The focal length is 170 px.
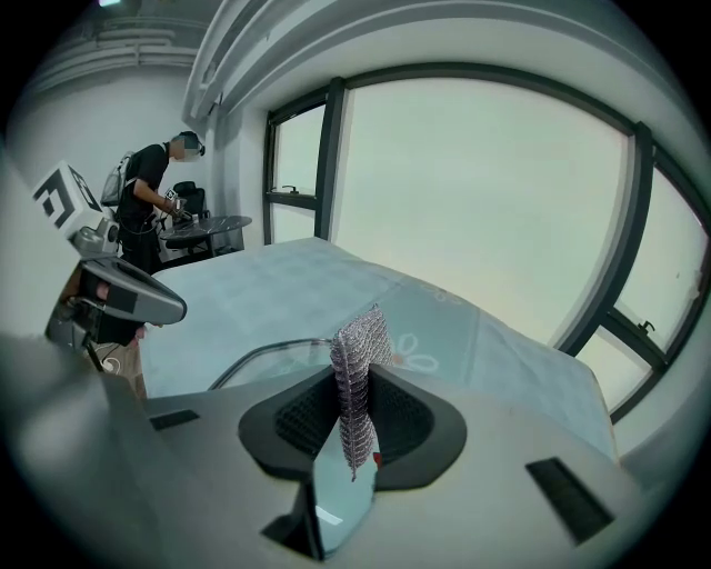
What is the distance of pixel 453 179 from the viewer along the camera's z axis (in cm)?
65.2

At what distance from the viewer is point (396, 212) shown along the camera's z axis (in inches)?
35.23

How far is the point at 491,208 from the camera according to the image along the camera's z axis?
23.31 inches

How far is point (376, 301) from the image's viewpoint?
44.6 centimetres

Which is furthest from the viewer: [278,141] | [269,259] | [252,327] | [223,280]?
[278,141]

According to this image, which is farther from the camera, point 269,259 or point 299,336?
point 269,259

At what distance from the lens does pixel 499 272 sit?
0.65m

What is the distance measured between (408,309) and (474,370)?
21.8 centimetres

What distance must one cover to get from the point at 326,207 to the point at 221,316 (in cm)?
101.5

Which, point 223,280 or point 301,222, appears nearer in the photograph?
point 223,280

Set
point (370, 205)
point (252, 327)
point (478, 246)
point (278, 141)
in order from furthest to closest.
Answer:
1. point (278, 141)
2. point (370, 205)
3. point (478, 246)
4. point (252, 327)

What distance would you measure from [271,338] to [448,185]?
0.92 m

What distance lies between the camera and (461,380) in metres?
0.26

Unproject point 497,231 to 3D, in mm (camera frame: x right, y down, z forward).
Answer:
(645, -238, 608)

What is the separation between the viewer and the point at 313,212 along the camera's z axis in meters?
1.25

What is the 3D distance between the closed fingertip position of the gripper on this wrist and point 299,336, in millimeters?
233

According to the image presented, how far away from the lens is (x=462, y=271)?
2.517ft

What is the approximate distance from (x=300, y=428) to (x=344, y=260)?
2.044 ft

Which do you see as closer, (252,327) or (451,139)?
(252,327)

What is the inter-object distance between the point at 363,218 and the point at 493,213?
2.405ft

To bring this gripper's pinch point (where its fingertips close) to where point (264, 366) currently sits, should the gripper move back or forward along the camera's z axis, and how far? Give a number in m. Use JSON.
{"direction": "forward", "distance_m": 0.134}

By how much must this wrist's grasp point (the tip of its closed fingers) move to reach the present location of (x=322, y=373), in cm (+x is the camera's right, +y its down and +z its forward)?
(-1.1, -0.3, -2.0)

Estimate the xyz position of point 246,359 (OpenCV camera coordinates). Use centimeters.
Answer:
(-18.5, 12.8, 24.1)

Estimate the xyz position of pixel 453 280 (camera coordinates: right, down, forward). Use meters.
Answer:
(0.520, -0.018, 0.809)

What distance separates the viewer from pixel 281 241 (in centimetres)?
171.5

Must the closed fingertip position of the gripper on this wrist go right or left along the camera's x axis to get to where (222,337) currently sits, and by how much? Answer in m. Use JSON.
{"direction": "left", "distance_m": 0.248}

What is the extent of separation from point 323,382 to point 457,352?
35.1 centimetres
